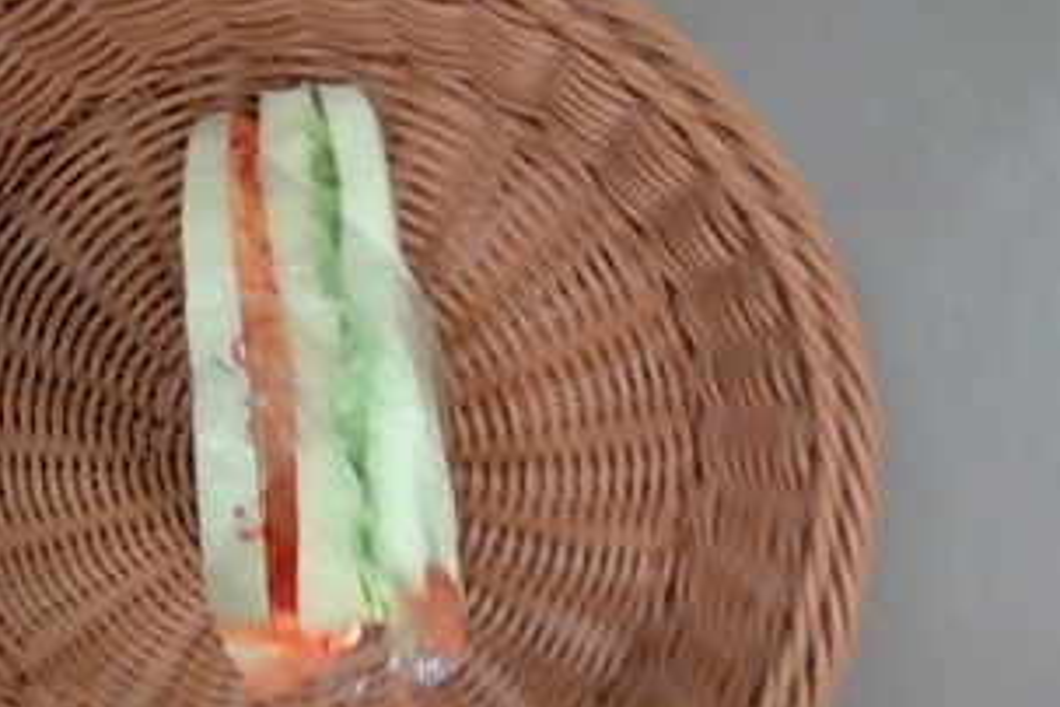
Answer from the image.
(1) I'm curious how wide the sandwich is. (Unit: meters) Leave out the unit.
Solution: 0.052
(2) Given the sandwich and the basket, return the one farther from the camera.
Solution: basket
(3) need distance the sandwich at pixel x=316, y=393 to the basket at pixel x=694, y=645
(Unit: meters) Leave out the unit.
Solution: 0.141
